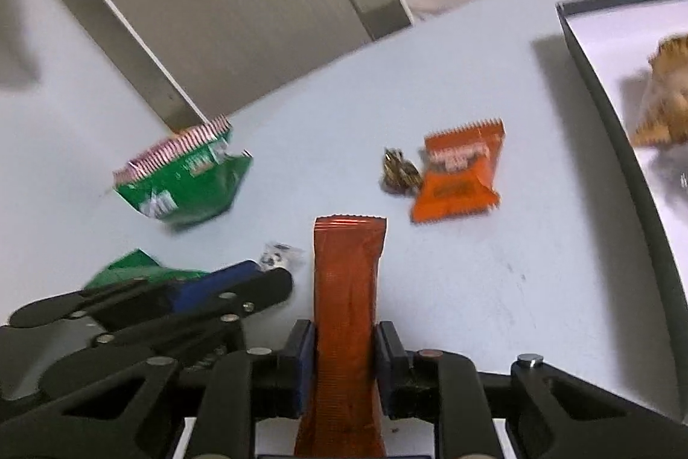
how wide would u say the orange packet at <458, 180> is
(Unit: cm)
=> 4.3 centimeters
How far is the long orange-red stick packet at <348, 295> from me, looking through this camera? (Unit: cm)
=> Somewhere near 14.7 centimeters.
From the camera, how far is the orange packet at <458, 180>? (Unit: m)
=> Estimated at 0.253 meters.
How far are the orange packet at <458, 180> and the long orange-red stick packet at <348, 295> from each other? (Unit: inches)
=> About 5.2 inches, straight-line.
